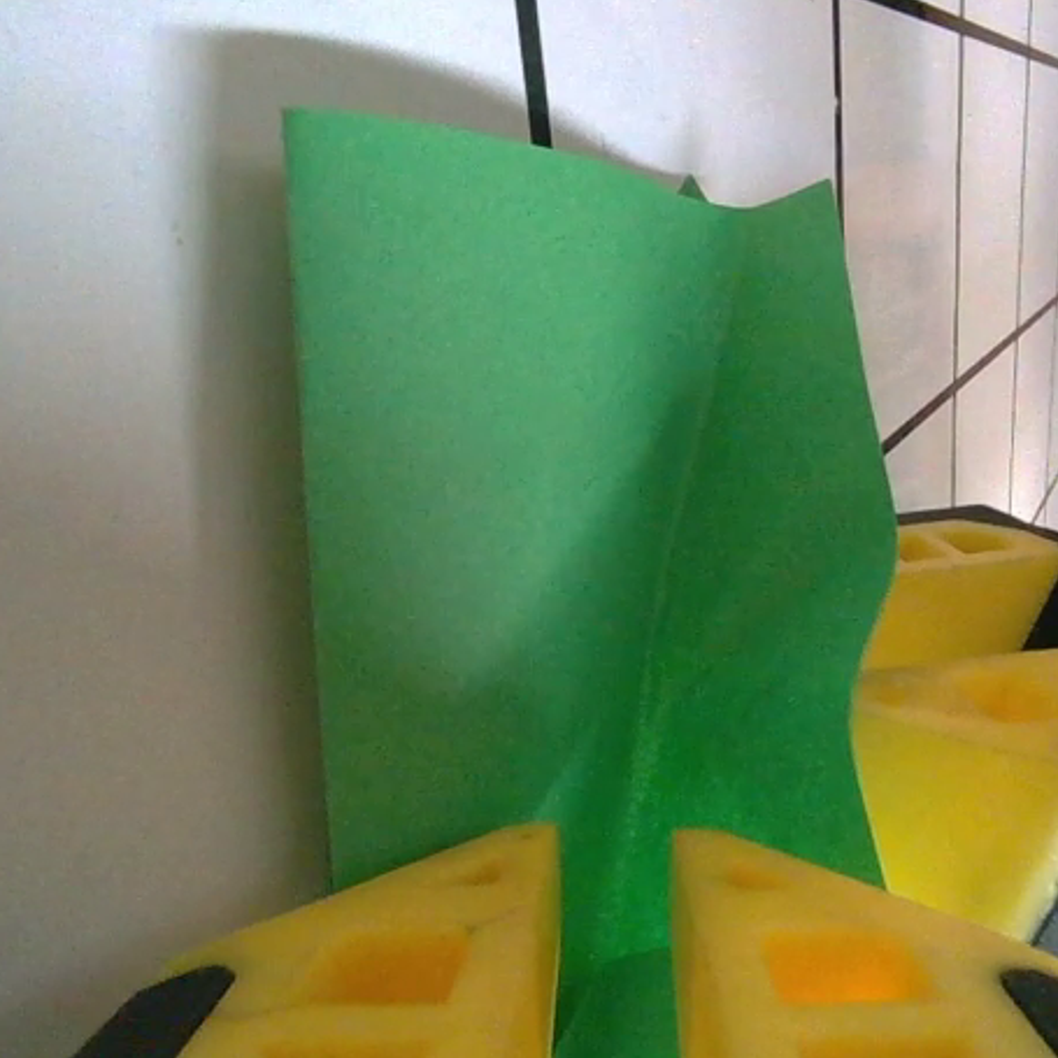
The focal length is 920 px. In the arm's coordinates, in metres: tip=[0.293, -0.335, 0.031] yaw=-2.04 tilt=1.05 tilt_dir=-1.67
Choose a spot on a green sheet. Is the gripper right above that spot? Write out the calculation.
Green sheet: at (605, 533)
Where the gripper would land: (452, 822)
Error right in the image ≈ 0.014 m
Error up in the image ≈ 0.033 m
Image right, in the arm's axes = (cos(yaw), sin(yaw)) = (cos(-2.04), sin(-2.04)) = (-0.452, -0.892)
Image up, in the arm's axes = (-sin(yaw), cos(yaw)) = (0.892, -0.452)
Move = error right × image right + error up × image up = 0.014 × (-0.452, -0.892) + 0.033 × (0.892, -0.452) = (0.023, -0.027) m
Target = tip + move = (0.293, -0.335) + (0.023, -0.027) = (0.316, -0.362) m
Length of the move = √(0.023² + (-0.027)²) = 0.035 m
Lined up (within 0.02 m)? 0.035 ≥ 0.02, so no
